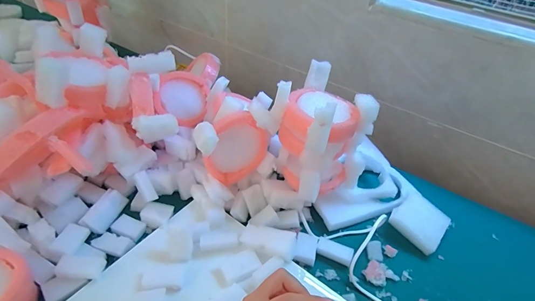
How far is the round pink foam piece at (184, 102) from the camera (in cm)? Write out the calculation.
Edges: (153, 94), (208, 93)
Physical size ≈ 9.9 cm
Size in the image = √((208 - 153)² + (94 - 93)²) = 55 px
Focal length ≈ 320 px
Distance from the camera = focal length · physical size / size in the image = 320 · 9.9 / 55 = 57.6 cm
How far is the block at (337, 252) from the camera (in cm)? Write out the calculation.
Edges: (317, 245), (352, 258)
Physical size ≈ 5.4 cm
Size in the image = √((352 - 317)² + (258 - 245)²) = 37 px
Distance from the camera = focal length · physical size / size in the image = 320 · 5.4 / 37 = 46.7 cm
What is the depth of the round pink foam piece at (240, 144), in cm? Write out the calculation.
Edges: (208, 173), (258, 127)
Physical size ≈ 10.3 cm
Size in the image = √((258 - 208)² + (173 - 127)²) = 68 px
Distance from the camera = focal length · physical size / size in the image = 320 · 10.3 / 68 = 48.5 cm
